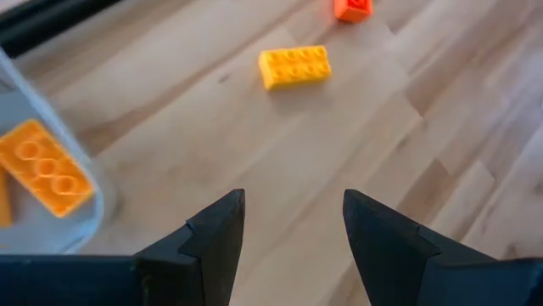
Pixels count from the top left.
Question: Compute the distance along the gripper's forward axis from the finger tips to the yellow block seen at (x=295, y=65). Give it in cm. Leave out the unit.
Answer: 17.6

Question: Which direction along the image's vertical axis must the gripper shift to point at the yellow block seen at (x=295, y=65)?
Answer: up

